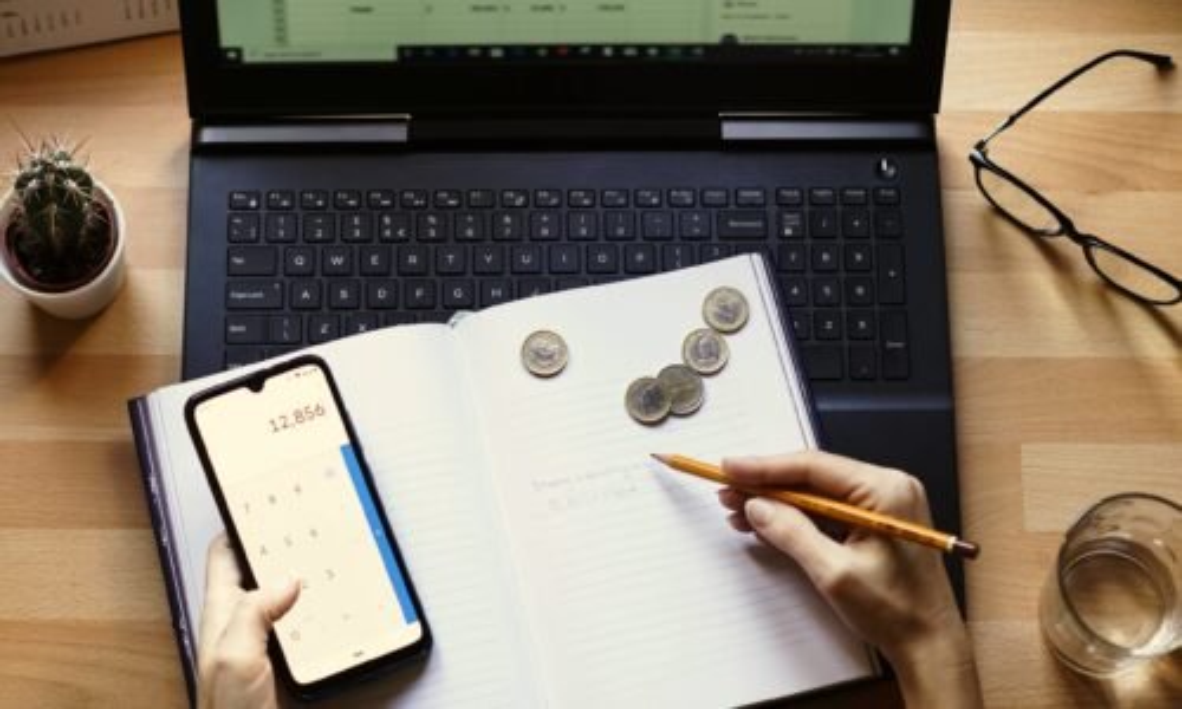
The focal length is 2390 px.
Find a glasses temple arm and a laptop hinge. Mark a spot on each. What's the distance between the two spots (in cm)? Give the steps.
Glasses temple arm: pixel (1069, 79), depth ≈ 125.6 cm
Laptop hinge: pixel (306, 133), depth ≈ 122.0 cm
Difference in the image plane ≈ 39.9 cm
Depth difference = 125.6 − 122.0 = 3.6 cm
Distance = √(difference in the image plane² + depth difference²) = √(39.9² + 3.6²) = 40.1 cm
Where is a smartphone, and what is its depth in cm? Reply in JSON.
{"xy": [308, 523], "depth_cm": 112.8}
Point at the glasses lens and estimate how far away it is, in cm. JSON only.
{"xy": [1017, 204], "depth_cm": 124.1}
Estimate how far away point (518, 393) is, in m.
1.158
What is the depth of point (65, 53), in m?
1.263
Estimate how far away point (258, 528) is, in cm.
112.3
